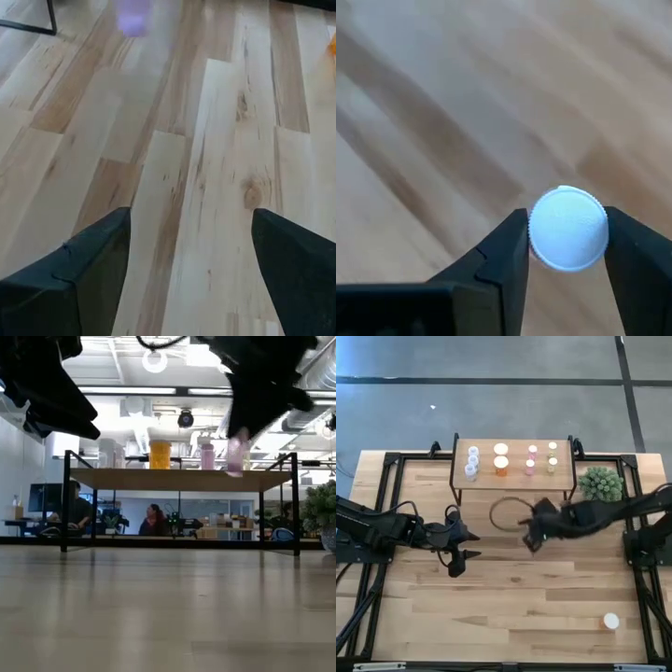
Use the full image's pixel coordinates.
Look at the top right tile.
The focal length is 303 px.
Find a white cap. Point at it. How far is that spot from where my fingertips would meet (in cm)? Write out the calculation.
Where the fingertips would meet: at (569, 221), depth ≈ 10.9 cm
White cap: at (568, 228), depth ≈ 9.6 cm
Forward = object depth - fingertip depth = 9.6 - 10.9 = -1.3 cm
Right of the fingertips ≈ -0.1 cm
Down from the fingertips ≈ 0.0 cm
Straight-line distance = √(forward² + right² + down²) = √((-1.3)² + (-0.1)² + 0.0²) = 1.3 cm
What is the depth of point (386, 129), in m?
0.292
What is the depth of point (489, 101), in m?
0.295
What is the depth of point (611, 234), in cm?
9.1
